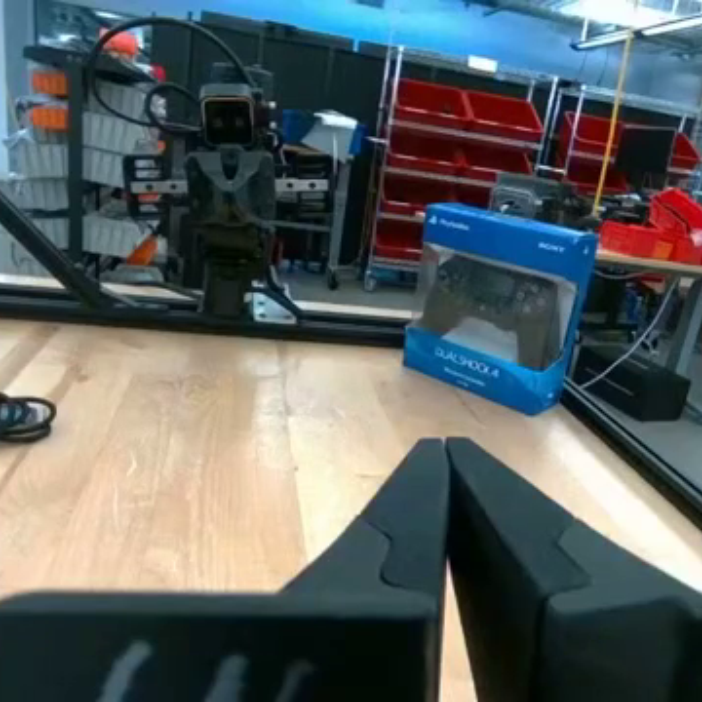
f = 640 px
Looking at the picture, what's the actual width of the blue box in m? ~0.163 meters
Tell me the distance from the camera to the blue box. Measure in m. ~0.601 meters
